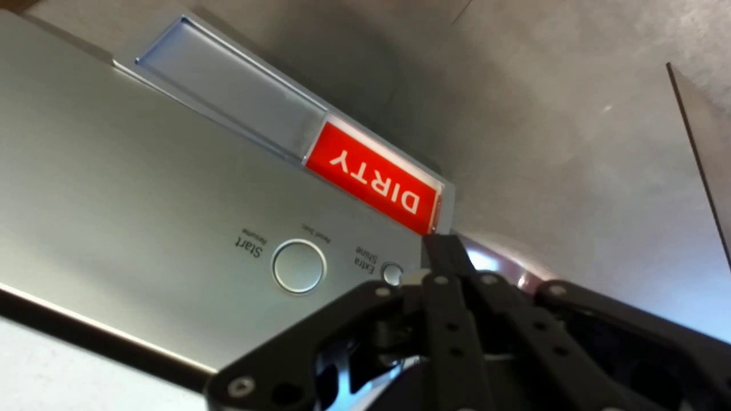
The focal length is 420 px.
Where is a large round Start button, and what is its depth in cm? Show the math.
Location: (298, 266)
Opposite edges: (288, 292), (308, 241)
Apparent size = sqrt((308 - 288)**2 + (292 - 241)**2) = 55 px
Real size ~ 2.3 cm
Depth = focal length * real size / apparent size = 420 * 2.3 / 55 = 17.6 cm
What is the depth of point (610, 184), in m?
0.949
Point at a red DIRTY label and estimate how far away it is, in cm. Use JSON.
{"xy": [374, 177], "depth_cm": 22.4}
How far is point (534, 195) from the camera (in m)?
1.024
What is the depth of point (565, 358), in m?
0.087
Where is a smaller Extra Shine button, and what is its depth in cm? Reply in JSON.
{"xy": [392, 273], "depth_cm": 19.4}
